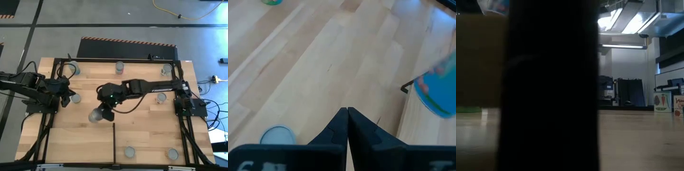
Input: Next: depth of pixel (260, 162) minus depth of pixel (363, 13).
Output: Around -44.8 centimetres, I think.
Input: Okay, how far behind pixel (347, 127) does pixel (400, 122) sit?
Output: Something like 27.0 centimetres.
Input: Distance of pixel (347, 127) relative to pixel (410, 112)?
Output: 31.9 centimetres or so.
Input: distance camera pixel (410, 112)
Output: Looks like 35.4 centimetres.
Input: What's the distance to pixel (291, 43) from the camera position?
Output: The camera is 37.5 centimetres from pixel (291, 43).
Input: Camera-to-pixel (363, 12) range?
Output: It's roughly 48.6 centimetres from the lens.
